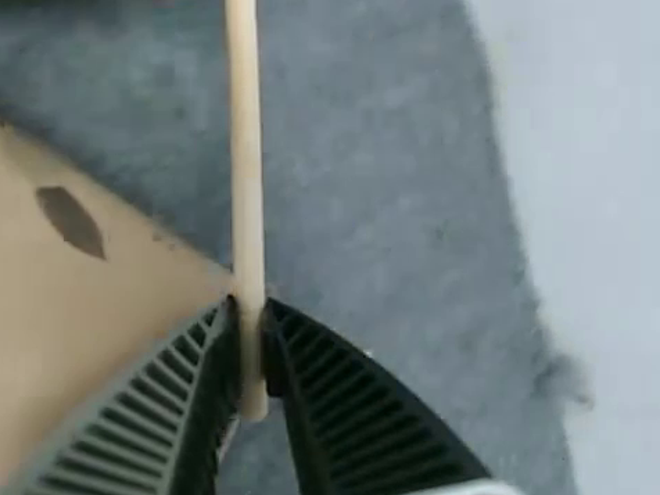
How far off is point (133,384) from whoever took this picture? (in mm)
The estimated depth of point (133,384) from the camera is 99 mm.
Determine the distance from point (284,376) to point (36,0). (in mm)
Measured in 3D, the distance from point (284,376) to point (36,0) is 110 mm.
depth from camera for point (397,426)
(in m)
From the lens, point (397,426) is about 0.09 m away.
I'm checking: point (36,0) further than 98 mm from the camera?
yep
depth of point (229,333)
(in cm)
Measured from the camera, point (229,333) is 12 cm away.
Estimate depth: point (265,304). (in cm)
Seen from the camera, point (265,304) lies at a depth of 12 cm.
